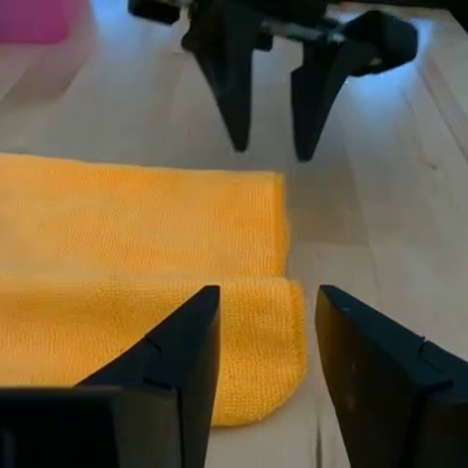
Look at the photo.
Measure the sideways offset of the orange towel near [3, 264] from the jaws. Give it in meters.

Left: 0.132 m

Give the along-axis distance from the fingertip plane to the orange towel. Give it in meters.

0.112 m

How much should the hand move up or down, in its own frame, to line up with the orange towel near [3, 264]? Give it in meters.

Down: 0.036 m

